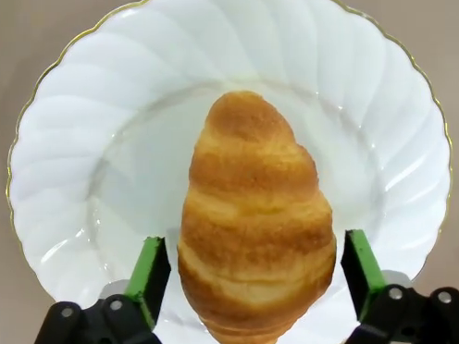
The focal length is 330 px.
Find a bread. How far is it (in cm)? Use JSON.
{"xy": [256, 200], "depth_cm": 11.3}
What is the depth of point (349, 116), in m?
0.135
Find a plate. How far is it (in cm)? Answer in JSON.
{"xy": [108, 108], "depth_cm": 12.4}
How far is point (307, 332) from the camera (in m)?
0.181
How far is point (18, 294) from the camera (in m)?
0.167
